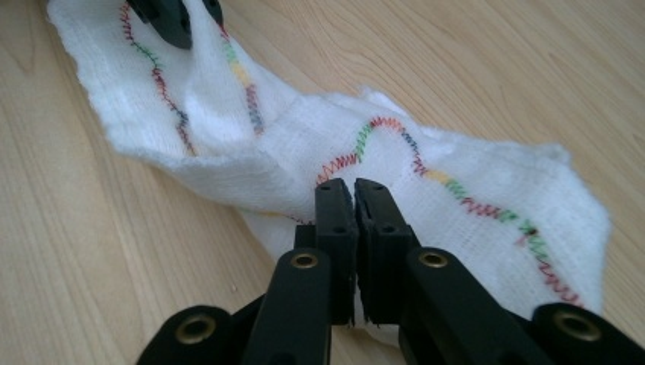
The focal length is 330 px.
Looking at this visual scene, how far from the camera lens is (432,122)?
0.608 feet

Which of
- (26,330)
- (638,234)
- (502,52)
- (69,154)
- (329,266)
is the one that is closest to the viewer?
(329,266)

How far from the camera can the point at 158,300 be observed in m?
0.123

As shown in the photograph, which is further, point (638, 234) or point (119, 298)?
point (638, 234)

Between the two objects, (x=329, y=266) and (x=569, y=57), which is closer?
(x=329, y=266)

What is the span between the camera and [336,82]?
184mm

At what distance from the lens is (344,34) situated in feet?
0.665

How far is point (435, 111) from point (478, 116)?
0.090 ft

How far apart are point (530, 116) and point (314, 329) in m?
0.209

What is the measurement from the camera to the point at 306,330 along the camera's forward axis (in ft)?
0.169

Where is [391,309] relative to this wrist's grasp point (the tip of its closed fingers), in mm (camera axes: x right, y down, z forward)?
(7, 23, -36)

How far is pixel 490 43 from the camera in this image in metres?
0.226

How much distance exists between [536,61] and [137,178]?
0.842 ft

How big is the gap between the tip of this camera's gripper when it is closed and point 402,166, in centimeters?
5.2

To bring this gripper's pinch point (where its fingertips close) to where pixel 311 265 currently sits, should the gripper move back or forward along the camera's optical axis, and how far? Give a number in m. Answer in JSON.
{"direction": "back", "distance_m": 0.044}

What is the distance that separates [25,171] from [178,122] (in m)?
0.063

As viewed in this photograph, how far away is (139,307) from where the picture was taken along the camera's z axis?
0.397 ft

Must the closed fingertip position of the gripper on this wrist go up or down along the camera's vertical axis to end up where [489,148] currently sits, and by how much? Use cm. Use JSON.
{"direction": "up", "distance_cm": 2.4}

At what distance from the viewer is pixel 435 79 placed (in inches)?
7.89

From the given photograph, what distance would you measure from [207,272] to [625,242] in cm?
21.2

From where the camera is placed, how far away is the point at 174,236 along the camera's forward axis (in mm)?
134

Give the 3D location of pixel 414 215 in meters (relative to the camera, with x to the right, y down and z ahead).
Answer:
(0.039, 0.014, 0.138)

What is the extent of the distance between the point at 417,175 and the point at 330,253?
92 millimetres

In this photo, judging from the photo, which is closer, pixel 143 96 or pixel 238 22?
pixel 143 96

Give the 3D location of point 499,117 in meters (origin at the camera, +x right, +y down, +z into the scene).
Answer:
(0.106, -0.039, 0.197)

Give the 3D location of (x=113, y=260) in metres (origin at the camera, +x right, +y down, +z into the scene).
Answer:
(-0.080, 0.030, 0.126)

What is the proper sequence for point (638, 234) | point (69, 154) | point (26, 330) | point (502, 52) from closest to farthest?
point (26, 330)
point (69, 154)
point (638, 234)
point (502, 52)
